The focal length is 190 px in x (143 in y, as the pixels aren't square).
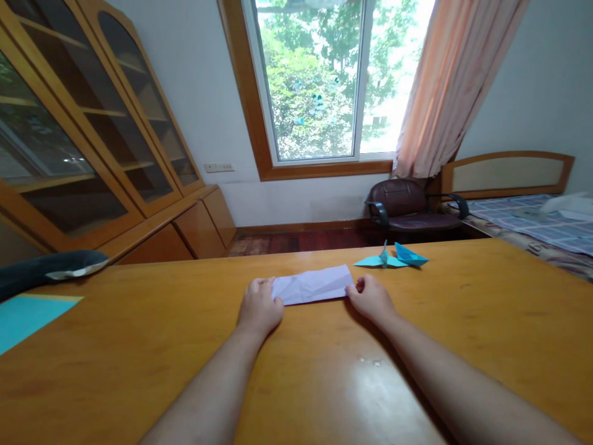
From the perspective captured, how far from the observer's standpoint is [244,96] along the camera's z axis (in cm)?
133.9

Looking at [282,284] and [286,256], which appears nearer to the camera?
[282,284]

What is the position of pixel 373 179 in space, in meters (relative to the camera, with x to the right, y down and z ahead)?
(0.710, -0.526, 1.764)

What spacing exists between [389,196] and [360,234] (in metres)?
0.578

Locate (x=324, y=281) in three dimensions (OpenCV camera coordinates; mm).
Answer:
(68, 191, 466)

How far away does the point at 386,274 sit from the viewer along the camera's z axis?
20.03 inches

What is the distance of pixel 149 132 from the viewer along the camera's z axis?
1125mm

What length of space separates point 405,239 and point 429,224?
294 millimetres

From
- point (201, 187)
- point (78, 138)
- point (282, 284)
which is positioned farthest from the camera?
point (201, 187)

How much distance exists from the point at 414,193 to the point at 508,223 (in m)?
0.649

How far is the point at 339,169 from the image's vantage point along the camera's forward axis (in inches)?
65.90

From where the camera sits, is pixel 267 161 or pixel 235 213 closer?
pixel 267 161

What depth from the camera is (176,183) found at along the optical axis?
137.3 cm

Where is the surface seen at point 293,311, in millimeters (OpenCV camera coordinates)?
(-5, 262, 428)

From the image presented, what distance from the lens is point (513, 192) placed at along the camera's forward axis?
1.736 metres

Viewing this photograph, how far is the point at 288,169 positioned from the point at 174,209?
98.2cm

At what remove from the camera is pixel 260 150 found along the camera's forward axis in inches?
61.46

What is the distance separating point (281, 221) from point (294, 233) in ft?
0.724

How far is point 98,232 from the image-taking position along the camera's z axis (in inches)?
32.50

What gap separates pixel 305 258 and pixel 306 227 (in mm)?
1383

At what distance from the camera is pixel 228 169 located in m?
1.665

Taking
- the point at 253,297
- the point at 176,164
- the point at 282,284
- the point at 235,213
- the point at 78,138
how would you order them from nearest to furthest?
the point at 253,297, the point at 282,284, the point at 78,138, the point at 176,164, the point at 235,213

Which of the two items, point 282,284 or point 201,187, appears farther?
point 201,187
